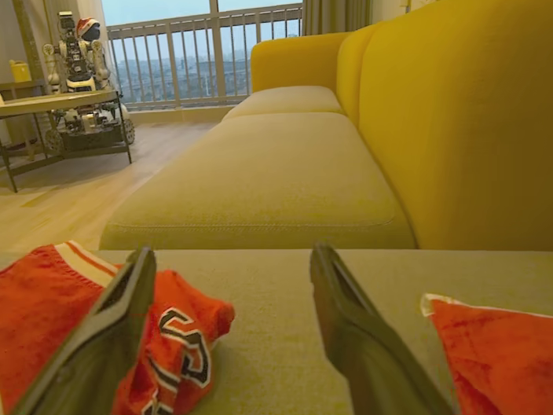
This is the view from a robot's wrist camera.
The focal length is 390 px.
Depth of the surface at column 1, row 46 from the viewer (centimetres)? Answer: 302 centimetres
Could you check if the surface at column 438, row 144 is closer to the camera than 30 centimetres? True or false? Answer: false
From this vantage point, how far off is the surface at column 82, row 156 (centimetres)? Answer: 256 centimetres
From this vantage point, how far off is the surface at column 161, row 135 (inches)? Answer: 134 inches
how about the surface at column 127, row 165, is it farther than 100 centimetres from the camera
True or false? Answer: true
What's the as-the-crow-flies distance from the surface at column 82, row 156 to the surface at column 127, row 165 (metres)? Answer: 0.39 metres
